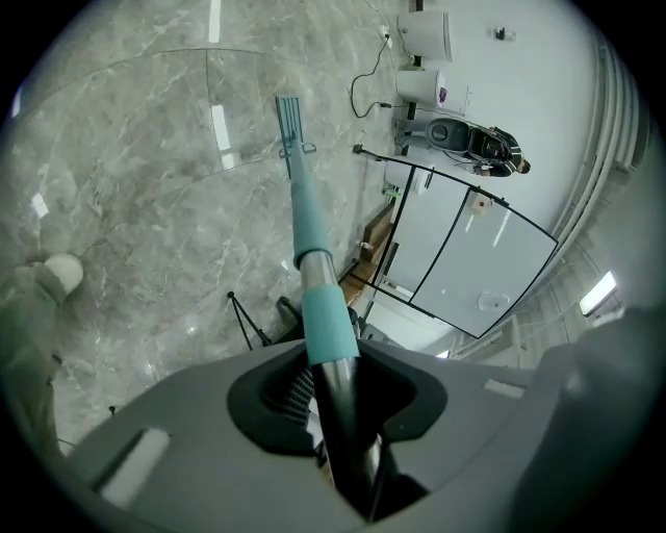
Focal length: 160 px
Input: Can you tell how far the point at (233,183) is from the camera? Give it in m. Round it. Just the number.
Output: 0.48
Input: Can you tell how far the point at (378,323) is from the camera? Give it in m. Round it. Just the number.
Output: 4.58
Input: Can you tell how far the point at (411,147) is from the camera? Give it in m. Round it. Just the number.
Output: 1.84
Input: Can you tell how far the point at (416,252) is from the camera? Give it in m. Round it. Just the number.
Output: 2.61
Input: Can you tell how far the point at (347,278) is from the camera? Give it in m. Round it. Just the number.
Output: 2.03
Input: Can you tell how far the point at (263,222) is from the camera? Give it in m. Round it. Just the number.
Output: 0.69
